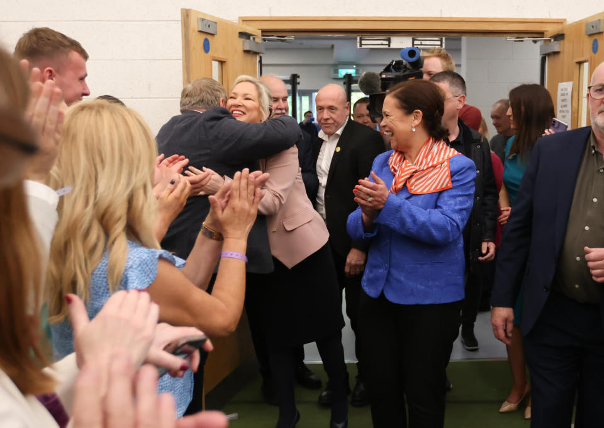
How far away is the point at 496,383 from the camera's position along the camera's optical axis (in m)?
3.19

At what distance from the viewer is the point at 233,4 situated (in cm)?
376

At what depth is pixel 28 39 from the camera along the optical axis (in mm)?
2178

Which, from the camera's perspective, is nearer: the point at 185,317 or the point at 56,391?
the point at 56,391

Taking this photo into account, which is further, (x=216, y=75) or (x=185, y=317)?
(x=216, y=75)

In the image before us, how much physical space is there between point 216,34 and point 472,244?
1.71 metres

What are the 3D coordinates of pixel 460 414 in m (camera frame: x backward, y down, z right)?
(-2.83, 0.97, 0.77)

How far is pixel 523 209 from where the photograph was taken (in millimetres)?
1925

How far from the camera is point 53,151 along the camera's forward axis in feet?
3.48

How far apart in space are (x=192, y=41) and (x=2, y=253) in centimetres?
244

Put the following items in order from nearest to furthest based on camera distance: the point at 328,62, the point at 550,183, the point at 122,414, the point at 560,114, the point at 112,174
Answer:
the point at 122,414
the point at 112,174
the point at 550,183
the point at 560,114
the point at 328,62

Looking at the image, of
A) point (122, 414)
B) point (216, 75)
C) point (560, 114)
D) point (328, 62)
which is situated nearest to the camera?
point (122, 414)

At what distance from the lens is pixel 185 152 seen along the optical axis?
225cm

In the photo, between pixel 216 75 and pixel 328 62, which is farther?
pixel 328 62

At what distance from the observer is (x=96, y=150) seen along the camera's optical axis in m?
1.21

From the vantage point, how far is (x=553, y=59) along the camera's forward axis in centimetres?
397

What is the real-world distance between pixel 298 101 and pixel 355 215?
1888 centimetres

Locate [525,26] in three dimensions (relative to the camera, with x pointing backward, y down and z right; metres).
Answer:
(-3.84, -1.22, 1.46)

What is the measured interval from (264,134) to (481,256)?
1.29 metres

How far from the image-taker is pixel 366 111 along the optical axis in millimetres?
4117

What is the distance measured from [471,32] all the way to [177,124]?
240 centimetres

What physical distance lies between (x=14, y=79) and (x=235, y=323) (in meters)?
0.98

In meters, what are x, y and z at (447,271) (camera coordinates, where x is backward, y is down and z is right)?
(-1.99, 0.20, 0.49)
